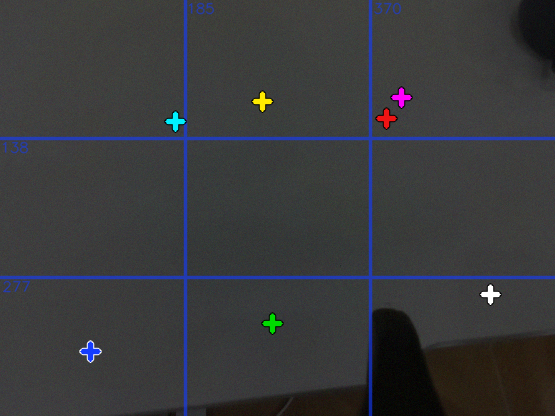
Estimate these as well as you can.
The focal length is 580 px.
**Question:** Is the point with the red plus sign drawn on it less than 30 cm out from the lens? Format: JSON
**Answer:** {"result": false}

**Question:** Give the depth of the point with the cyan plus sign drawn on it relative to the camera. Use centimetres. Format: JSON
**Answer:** {"result_cm": 54.5}

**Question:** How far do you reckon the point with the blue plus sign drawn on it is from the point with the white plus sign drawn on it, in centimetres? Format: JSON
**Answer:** {"result_cm": 31.2}

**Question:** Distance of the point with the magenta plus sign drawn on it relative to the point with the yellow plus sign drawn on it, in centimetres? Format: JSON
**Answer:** {"result_cm": 12.9}

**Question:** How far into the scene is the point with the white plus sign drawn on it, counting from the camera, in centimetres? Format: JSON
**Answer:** {"result_cm": 45.2}

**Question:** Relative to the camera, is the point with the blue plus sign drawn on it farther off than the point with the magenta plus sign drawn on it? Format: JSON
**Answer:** {"result": false}

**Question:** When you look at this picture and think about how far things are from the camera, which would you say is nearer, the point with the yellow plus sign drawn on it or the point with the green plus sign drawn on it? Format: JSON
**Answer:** {"result": "point with the green plus sign drawn on it"}

